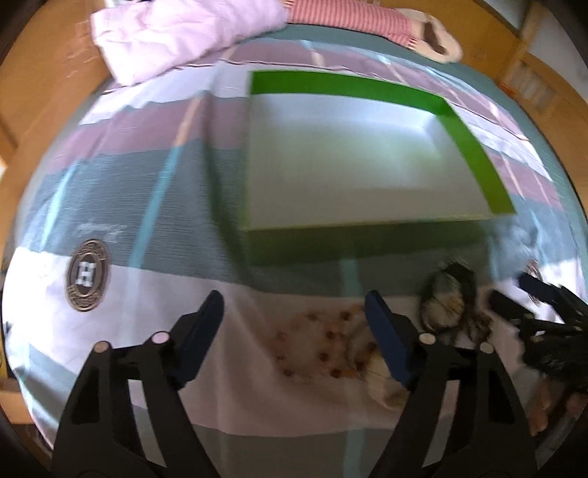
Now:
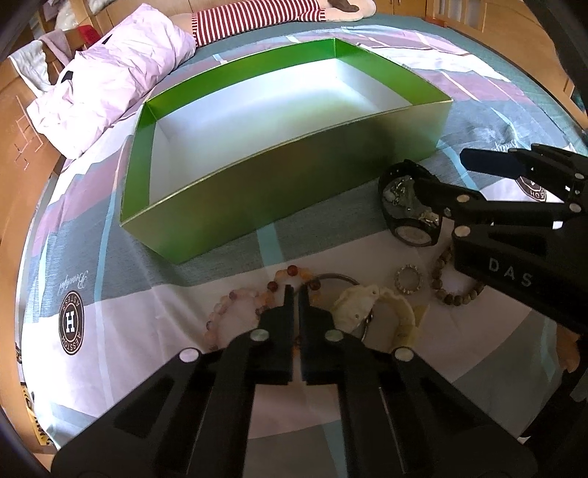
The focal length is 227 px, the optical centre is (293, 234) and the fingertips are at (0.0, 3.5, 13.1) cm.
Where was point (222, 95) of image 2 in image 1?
[323, 100]
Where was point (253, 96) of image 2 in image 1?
[349, 113]
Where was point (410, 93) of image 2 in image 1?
[486, 187]
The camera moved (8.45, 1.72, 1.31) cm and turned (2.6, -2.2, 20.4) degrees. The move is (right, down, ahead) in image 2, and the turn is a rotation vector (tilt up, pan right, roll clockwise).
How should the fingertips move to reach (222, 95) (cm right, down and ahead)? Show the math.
Same point in image 1: (323, 100)
Lens distortion: too large to triangulate
Estimated depth: about 24.2 cm
Right of the camera: about -9.2 cm
Down from the camera: about -17.9 cm
From the fingertips = (right, down, depth) - fingertips = (-9.2, -17.9, 24.2) - (0.0, 3.5, 13.1) = (-9.2, -21.4, 11.1) cm
Between the fingers? no
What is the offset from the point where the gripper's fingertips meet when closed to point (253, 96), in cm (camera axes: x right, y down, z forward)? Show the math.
Same point in image 1: (349, 113)
Lens distortion: too large to triangulate
Estimated depth: about 26.0 cm
Right of the camera: about -5.5 cm
Down from the camera: about -18.5 cm
From the fingertips = (right, down, depth) - fingertips = (-5.5, -18.5, 26.0) - (0.0, 3.5, 13.1) = (-5.5, -22.0, 12.9) cm
Between the fingers? no
